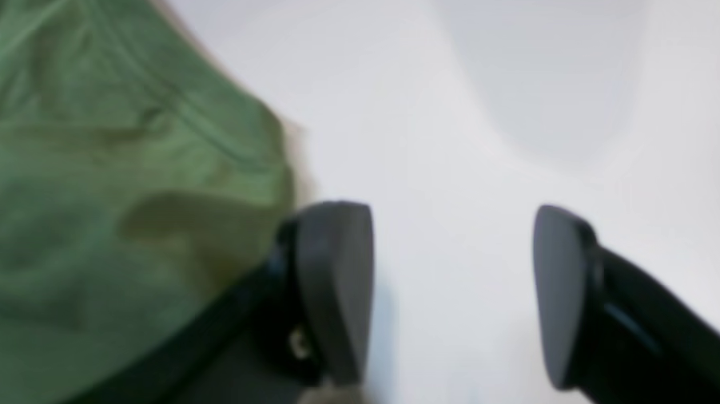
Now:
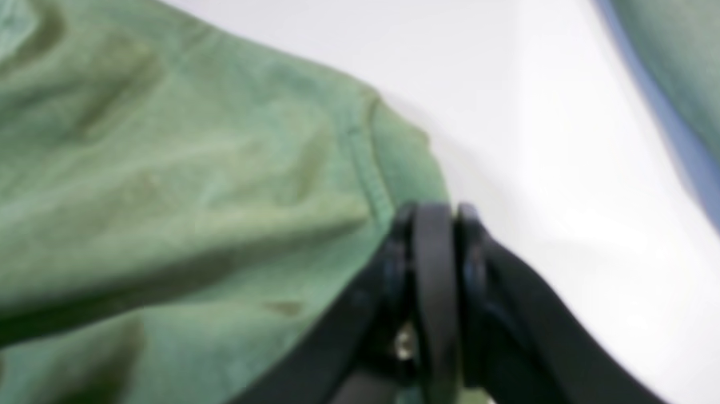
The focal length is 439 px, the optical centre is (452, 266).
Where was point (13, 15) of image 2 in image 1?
out of view
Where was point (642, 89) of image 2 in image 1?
out of view
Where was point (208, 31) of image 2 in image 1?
out of view
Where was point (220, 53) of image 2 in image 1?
out of view
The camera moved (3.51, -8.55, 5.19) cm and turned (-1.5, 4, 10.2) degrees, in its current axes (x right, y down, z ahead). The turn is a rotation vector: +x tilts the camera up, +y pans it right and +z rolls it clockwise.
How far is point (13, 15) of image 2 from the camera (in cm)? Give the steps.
Match in image 1: out of view, so can't triangulate
Depth by eye ≈ 14.0 cm
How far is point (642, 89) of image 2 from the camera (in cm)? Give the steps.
Match in image 1: out of view, so can't triangulate
Depth by eye ≈ 17.6 cm
